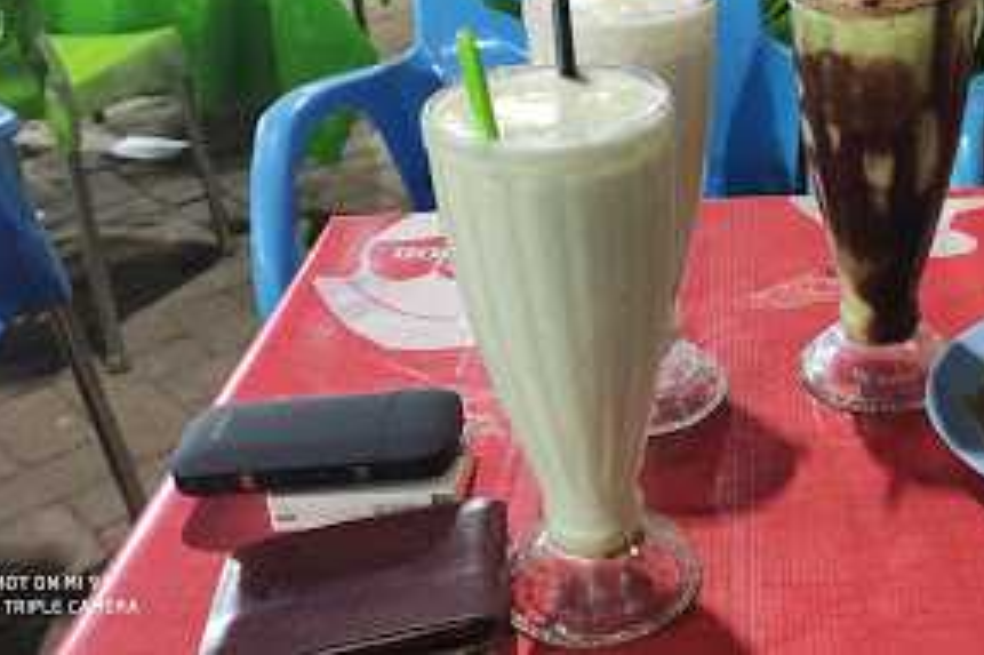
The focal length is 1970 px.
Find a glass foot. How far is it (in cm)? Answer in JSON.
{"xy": [869, 372], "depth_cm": 88.5}
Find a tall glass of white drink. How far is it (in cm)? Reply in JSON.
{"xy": [570, 327], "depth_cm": 70.9}
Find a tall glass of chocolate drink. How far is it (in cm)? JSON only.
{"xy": [882, 156], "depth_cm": 83.4}
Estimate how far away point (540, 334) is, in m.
0.71
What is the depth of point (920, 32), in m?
0.80
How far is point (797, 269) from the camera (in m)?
0.99
